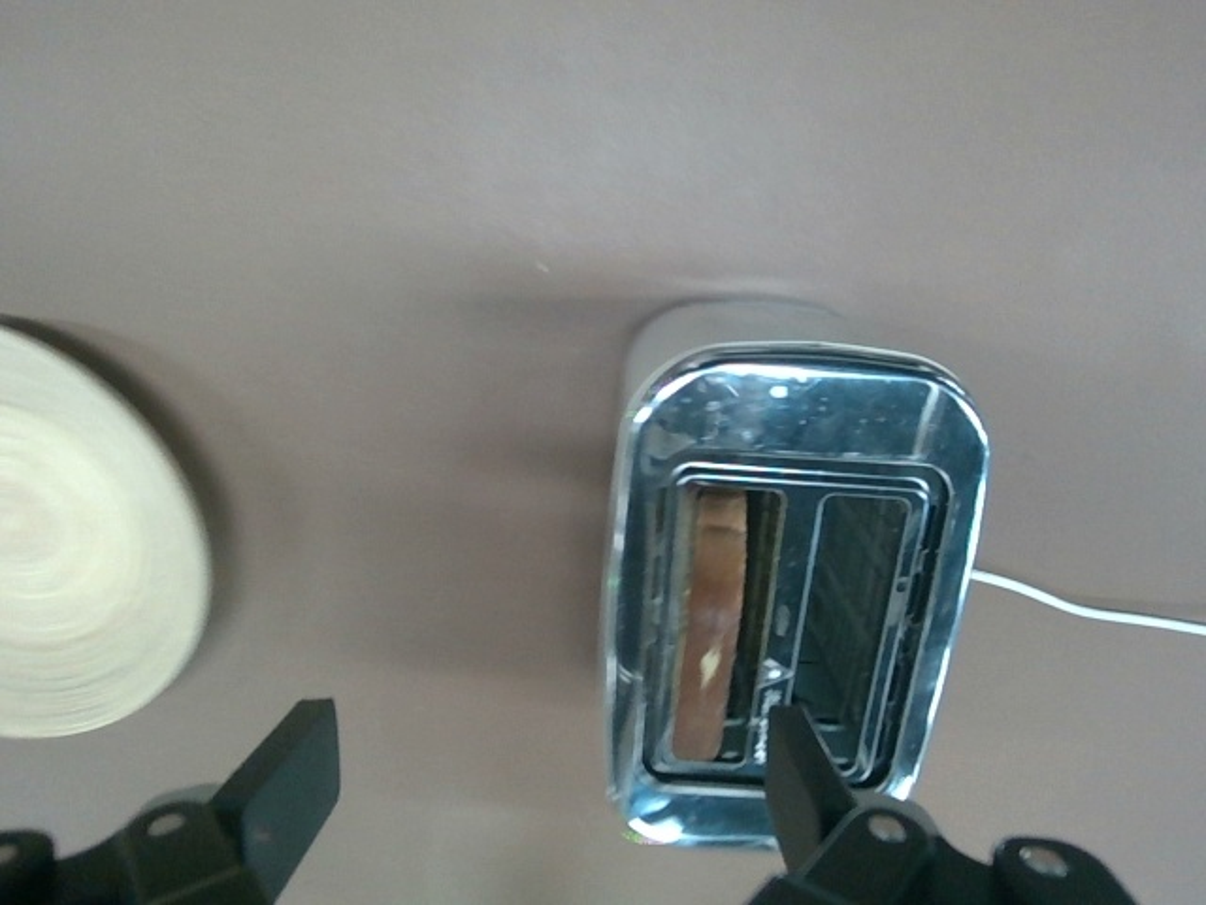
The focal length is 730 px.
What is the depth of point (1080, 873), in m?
0.093
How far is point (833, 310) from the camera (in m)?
0.453
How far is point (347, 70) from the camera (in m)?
0.420
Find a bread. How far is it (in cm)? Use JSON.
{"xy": [717, 608], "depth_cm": 29.9}
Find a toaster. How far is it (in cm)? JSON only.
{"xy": [792, 587], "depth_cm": 31.6}
